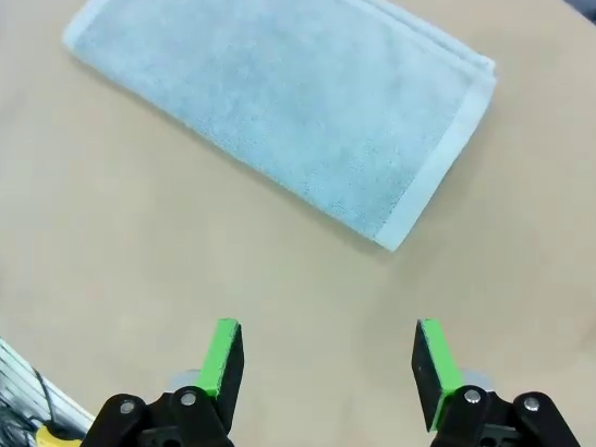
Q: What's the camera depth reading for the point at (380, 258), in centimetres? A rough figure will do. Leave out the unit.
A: 30
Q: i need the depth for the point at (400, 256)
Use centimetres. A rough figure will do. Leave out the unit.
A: 30
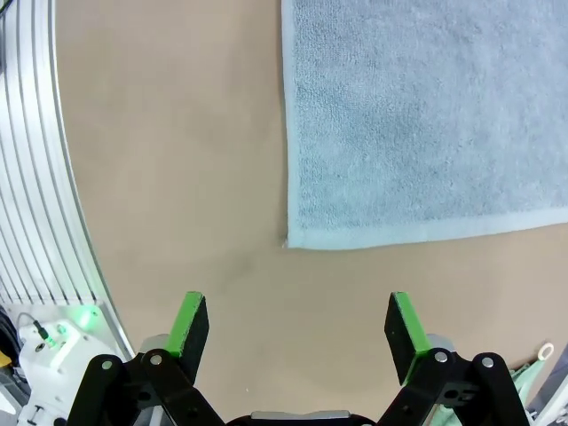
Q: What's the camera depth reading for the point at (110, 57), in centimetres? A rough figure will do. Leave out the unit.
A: 17
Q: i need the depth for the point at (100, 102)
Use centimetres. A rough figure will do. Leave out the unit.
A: 19
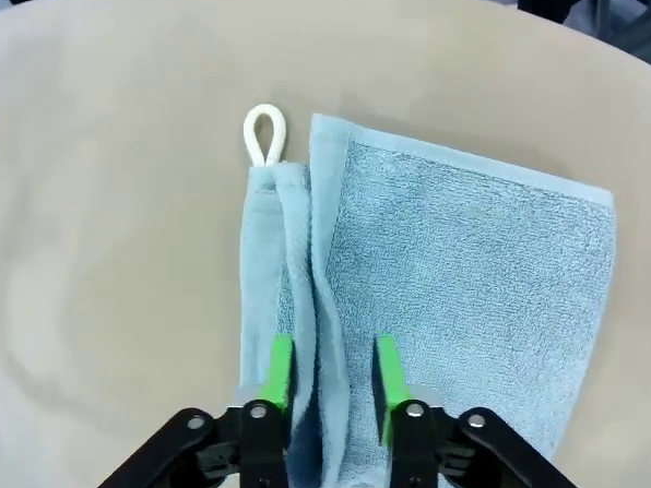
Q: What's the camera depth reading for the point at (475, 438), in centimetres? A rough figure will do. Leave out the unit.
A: 9
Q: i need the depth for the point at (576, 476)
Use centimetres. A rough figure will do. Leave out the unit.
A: 19
